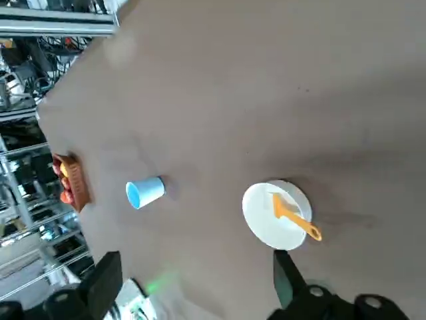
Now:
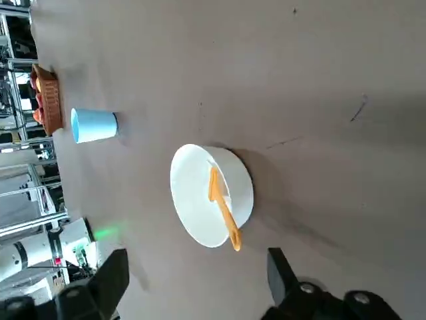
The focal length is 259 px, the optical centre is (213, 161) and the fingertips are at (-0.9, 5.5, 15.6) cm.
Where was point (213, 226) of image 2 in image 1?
[285, 234]
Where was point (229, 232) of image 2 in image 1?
[306, 231]
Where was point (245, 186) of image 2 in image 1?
[304, 200]
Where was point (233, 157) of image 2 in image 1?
[288, 183]
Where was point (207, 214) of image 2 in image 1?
[276, 228]
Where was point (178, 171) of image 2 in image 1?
[248, 204]
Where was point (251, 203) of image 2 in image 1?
[310, 210]
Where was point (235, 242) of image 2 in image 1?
[315, 235]
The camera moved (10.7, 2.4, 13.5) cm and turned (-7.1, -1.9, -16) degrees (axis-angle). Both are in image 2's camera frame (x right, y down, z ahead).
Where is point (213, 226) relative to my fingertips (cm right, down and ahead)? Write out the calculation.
In image 1: (285, 234)
Lens distortion: small
Corrected for the turn = (285, 234) rotated by (7.1, 1.9, 16) degrees = (274, 219)
Parallax in x = 274 − 213 = 61 px
Pixels from centre = 274 − 213 = 61 px
Depth = (focal length × move right − pixels from centre × move ahead) ÷ parallax = (259 × 10.7 − 61 × 13.5) ÷ 61 = (2771.3 − 823.5) ÷ 61 = 1947.8 ÷ 61 = 31.9 cm
Right of the camera = (x − centre x) × depth ÷ focal length = (213 − 213) × 31.9 ÷ 259 = 0.0 cm
Down from the camera = (y − centre y) × depth ÷ focal length = (226 − 161) × 31.9 ÷ 259 = 8.0 cm
Offset = (right, down, depth) − fingertips = (0.0, 8.0, 31.9) − (-0.9, 5.5, 15.6) = (0.9, 2.5, 16.3) cm
Would the fingertips close on that exact spot? no
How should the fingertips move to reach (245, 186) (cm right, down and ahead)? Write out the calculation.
In image 1: (304, 200)
Lens distortion: small
Corrected for the turn = (304, 200) rotated by (7.1, 1.9, 16) degrees = (302, 193)
Parallax in x = 302 − 245 = 57 px
Pixels from centre = 302 − 213 = 89 px
Depth = (focal length × move right − pixels from centre × move ahead) ÷ parallax = (259 × 10.7 − 89 × 13.5) ÷ 57 = (2771.3 − 1201.5) ÷ 57 = 1569.8 ÷ 57 = 27.5 cm
Right of the camera = (x − centre x) × depth ÷ focal length = (245 − 213) × 27.5 ÷ 259 = 3.4 cm
Down from the camera = (y − centre y) × depth ÷ focal length = (186 − 161) × 27.5 ÷ 259 = 2.7 cm
Offset = (right, down, depth) − fingertips = (3.4, 2.7, 27.5) − (-0.9, 5.5, 15.6) = (4.3, -2.8, 11.9) cm
Would the fingertips close on that exact spot? no
